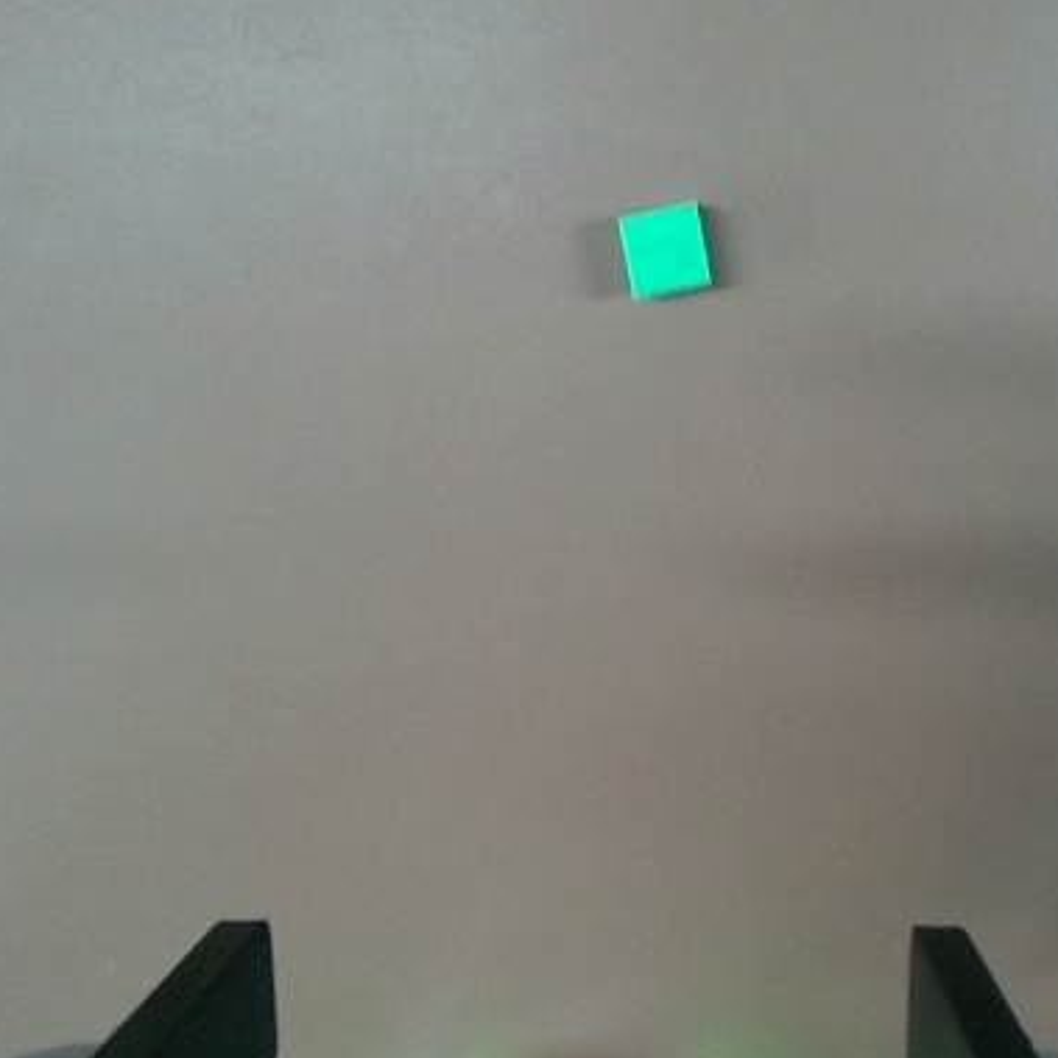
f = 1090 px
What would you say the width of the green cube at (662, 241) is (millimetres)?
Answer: 35 mm.
